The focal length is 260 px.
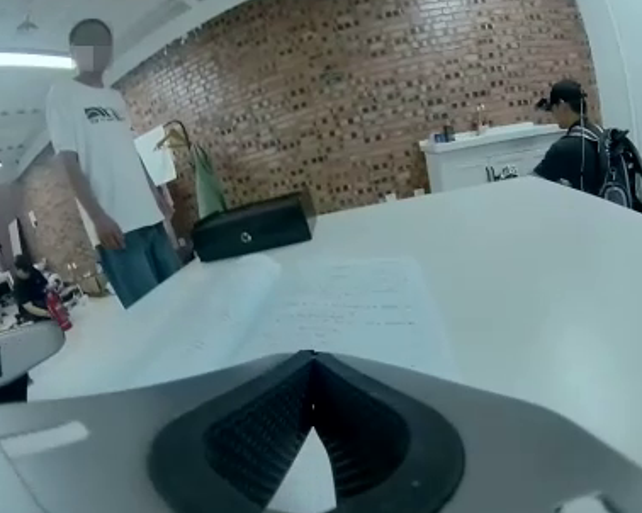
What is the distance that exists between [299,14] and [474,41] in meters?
1.44

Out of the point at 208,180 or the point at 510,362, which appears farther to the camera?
the point at 208,180

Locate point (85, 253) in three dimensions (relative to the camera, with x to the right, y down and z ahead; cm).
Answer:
(-382.7, 4.9, 330.4)

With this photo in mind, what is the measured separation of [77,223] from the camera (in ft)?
10.07

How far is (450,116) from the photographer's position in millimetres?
1732

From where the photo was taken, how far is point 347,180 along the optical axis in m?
2.12

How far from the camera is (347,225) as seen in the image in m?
0.49

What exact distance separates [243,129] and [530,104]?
249.8 cm

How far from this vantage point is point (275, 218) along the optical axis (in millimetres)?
454

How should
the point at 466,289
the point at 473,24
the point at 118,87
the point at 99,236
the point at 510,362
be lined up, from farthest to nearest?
the point at 118,87
the point at 473,24
the point at 99,236
the point at 466,289
the point at 510,362

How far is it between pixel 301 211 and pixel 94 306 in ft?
11.82

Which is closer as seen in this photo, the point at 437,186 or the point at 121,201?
the point at 121,201

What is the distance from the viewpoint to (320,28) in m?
1.60

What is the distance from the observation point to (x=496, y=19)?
4.259 feet

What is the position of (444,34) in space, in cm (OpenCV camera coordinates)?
(97.9, -169.9, 145.8)

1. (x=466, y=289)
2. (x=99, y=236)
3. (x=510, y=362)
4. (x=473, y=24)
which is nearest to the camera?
(x=510, y=362)

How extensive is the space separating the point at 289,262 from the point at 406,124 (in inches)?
75.88

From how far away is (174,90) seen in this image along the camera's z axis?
200.8 centimetres

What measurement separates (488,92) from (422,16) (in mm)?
806

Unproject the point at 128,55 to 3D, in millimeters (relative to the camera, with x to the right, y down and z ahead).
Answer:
(-2098, -2122, 1860)

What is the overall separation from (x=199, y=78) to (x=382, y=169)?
6.249 feet

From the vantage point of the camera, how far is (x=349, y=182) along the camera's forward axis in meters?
2.12
